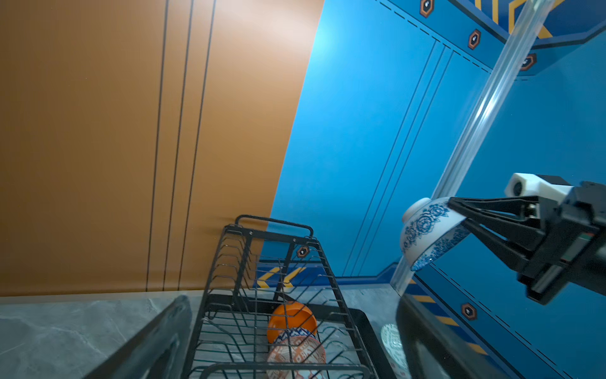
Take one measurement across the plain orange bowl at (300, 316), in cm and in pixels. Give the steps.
Real size ≈ 10.1 cm
Opposite edges: (268, 324), (314, 316)
Apparent size = √((314 − 268)² + (324 − 316)²) = 47 px
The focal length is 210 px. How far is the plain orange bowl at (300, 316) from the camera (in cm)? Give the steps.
Depth = focal length × real size / apparent size = 210 × 10.1 / 47 = 45.1 cm
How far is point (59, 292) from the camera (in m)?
0.48
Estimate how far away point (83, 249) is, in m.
0.47
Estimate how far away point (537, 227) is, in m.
0.20
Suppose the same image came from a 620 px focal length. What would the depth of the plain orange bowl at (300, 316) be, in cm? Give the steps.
Depth = focal length × real size / apparent size = 620 × 10.1 / 47 = 133.2 cm
